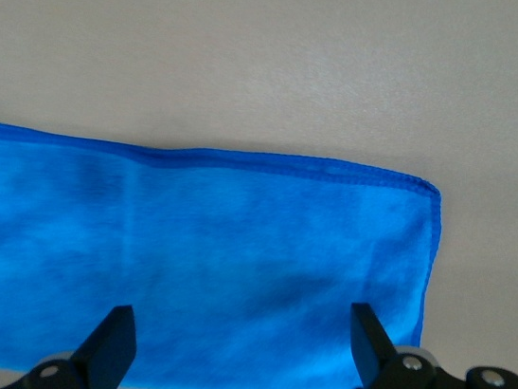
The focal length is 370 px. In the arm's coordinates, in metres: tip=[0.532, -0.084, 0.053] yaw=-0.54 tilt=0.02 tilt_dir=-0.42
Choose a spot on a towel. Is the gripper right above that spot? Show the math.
Towel: at (241, 254)
Going straight down, the gripper lands at: (246, 269)
Offset right in the image ≈ -0.003 m
Offset up in the image ≈ 0.010 m
Image right, in the arm's axes = (cos(yaw), sin(yaw)) = (cos(-0.54), sin(-0.54)) = (0.858, -0.514)
Image up, in the arm's axes = (-sin(yaw), cos(yaw)) = (0.514, 0.858)
Move = offset right * image right + offset up * image up = -0.003 * (0.858, -0.514) + 0.010 * (0.514, 0.858) = (0.003, 0.010) m
Goal = tip + move = (0.532, -0.084) + (0.003, 0.010) = (0.535, -0.074) m
Length of the move = sqrt(0.003^2 + 0.010^2) = 0.010 m
Lined up (within 0.02 m)? 0.010 < 0.02, so yes
